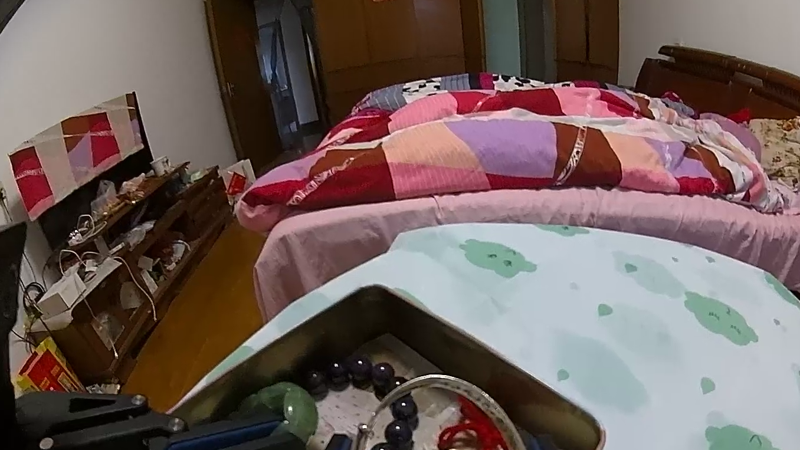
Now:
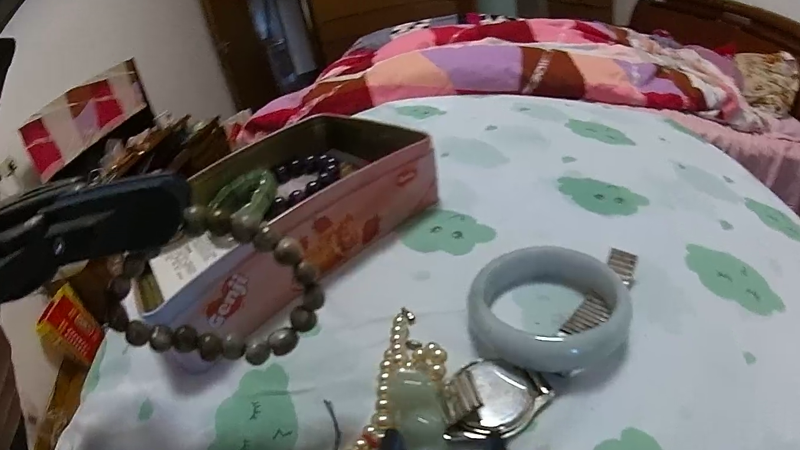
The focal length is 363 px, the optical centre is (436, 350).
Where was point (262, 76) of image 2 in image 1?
[264, 124]
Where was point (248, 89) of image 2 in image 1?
[249, 136]
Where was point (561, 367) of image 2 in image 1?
out of view
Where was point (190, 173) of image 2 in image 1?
[184, 226]
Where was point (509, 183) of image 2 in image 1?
out of view
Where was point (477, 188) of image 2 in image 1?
out of view
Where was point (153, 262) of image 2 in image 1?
out of view
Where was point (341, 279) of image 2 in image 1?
out of view
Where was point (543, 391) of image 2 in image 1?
out of view
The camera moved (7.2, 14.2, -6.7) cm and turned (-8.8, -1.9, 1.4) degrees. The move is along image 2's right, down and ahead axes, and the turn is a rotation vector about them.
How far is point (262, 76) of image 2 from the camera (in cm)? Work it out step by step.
Match in image 1: (264, 124)
Lens distortion: too large to triangulate
Depth: about 257.9 cm
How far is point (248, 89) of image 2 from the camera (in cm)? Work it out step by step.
Match in image 1: (249, 136)
Lens distortion: too large to triangulate
Depth: about 238.4 cm
